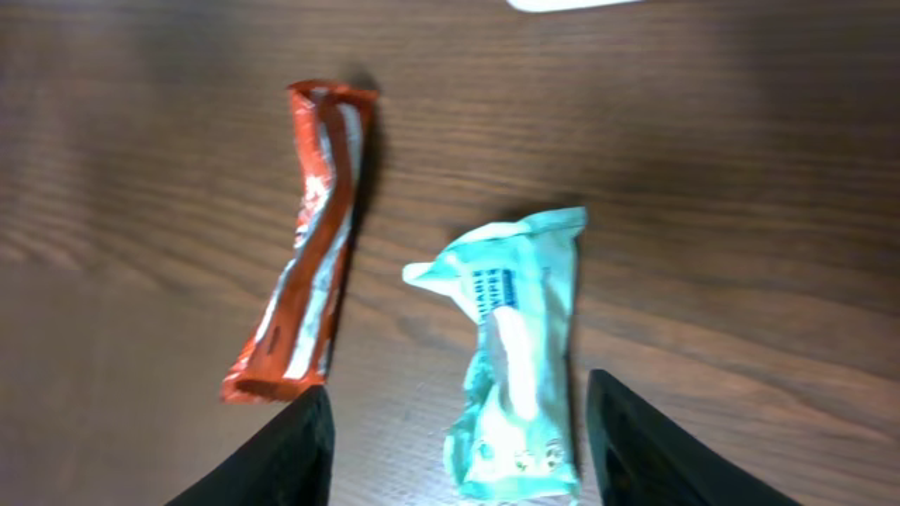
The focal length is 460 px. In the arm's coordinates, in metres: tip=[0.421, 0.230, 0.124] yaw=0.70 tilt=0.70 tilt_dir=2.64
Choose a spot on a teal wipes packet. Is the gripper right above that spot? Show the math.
Teal wipes packet: pixel (504, 269)
Spot straight below the gripper: (512, 388)
Offset right in the picture ≈ -0.002 m
Offset up in the picture ≈ 0.047 m
Picture right, in the arm's axes = (cos(yaw), sin(yaw)) = (cos(0.70), sin(0.70)) = (0.765, 0.644)
Picture up, in the arm's axes = (-sin(yaw), cos(yaw)) = (-0.644, 0.765)
Move = offset right × picture right + offset up × picture up = -0.002 × (0.765, 0.644) + 0.047 × (-0.644, 0.765) = (-0.032, 0.035) m
Goal = tip + move = (0.421, 0.230) + (-0.032, 0.035) = (0.389, 0.265) m
Distance to move = √((-0.032)² + 0.035²) = 0.047 m
Lined up (within 0.02 m)? 0.047 ≥ 0.02, so no
